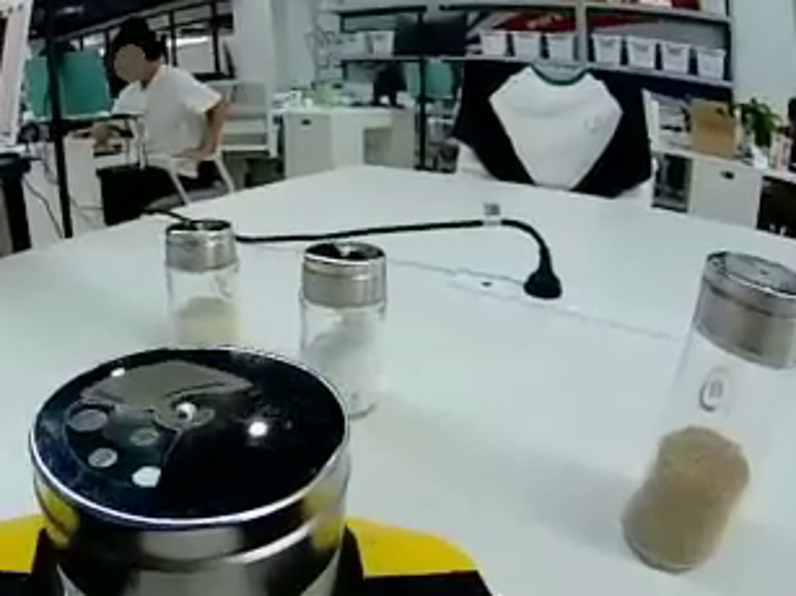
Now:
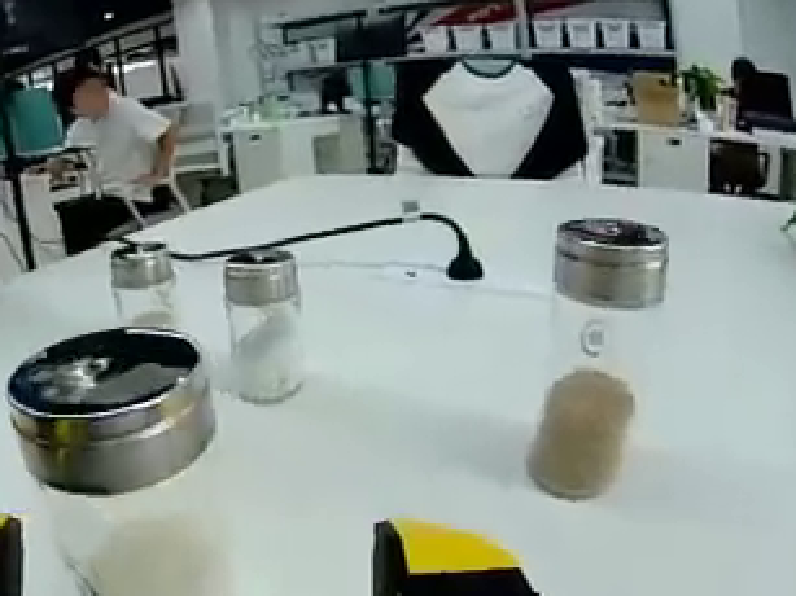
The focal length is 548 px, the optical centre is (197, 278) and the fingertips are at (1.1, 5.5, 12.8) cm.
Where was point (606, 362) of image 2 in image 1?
[720, 419]
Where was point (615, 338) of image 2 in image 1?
[736, 394]
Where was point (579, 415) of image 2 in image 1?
[692, 478]
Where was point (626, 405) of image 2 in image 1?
[739, 472]
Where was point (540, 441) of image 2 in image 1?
[642, 501]
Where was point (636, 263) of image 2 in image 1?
[789, 314]
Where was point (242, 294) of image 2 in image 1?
[321, 292]
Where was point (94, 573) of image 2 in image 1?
out of view
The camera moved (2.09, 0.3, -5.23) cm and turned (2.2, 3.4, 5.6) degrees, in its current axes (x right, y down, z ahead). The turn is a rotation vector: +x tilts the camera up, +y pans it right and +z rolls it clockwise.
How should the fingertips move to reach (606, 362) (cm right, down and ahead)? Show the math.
In image 1: (720, 419)
Lens distortion: too large to triangulate
Depth by eye ≈ 17.8 cm
Right of the camera ≈ 16.9 cm
Down from the camera ≈ 3.5 cm
Offset = (right, down, depth) - fingertips = (16.9, 3.5, 17.8) - (1.1, 5.5, 12.8) = (15.8, -2.0, 5.0) cm
Between the fingers? no
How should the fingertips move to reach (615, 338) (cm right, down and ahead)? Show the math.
In image 1: (736, 394)
Lens distortion: too large to triangulate
Depth by eye ≈ 17.3 cm
Right of the camera ≈ 16.9 cm
Down from the camera ≈ 2.4 cm
Offset = (right, down, depth) - fingertips = (16.9, 2.4, 17.3) - (1.1, 5.5, 12.8) = (15.8, -3.1, 4.5) cm
Between the fingers? no
